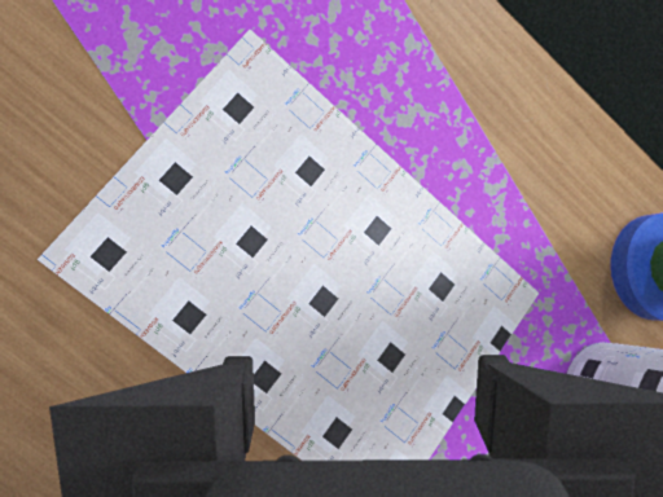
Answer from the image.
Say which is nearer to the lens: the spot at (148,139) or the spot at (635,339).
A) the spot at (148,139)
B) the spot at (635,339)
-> A)
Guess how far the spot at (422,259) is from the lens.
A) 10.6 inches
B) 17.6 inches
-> B)
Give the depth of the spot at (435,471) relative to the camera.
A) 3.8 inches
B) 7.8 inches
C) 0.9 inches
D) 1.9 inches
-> A)
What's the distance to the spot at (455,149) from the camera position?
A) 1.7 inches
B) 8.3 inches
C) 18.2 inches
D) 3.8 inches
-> C)
